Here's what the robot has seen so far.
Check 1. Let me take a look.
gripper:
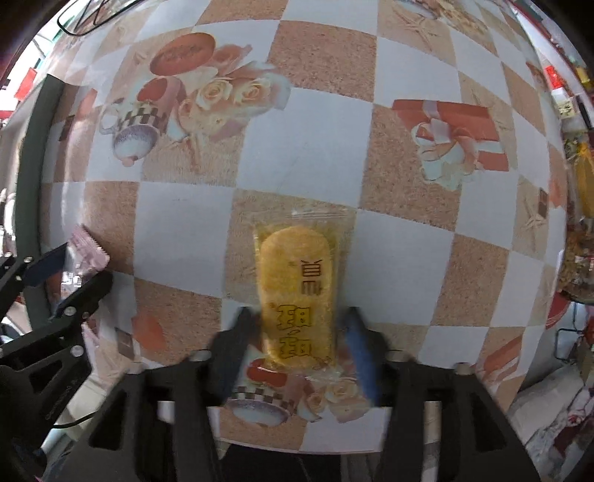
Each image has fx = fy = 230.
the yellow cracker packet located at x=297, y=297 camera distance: 11 cm
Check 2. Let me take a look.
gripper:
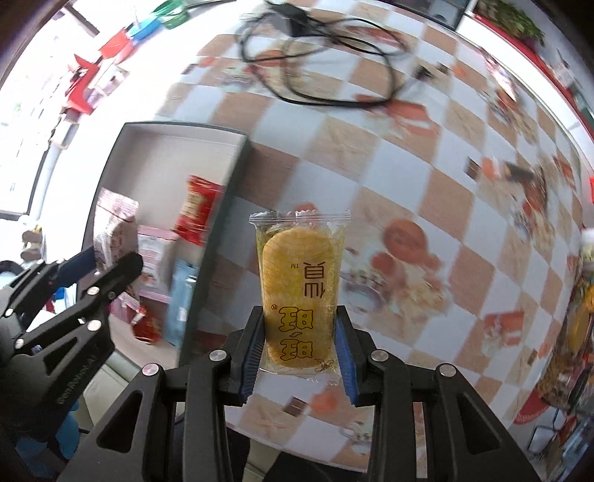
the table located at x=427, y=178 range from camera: 21 cm
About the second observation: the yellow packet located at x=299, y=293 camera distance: 11 cm
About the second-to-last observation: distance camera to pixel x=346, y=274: 12 cm
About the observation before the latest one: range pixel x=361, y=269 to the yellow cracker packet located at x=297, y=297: 4 cm
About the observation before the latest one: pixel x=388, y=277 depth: 12 cm
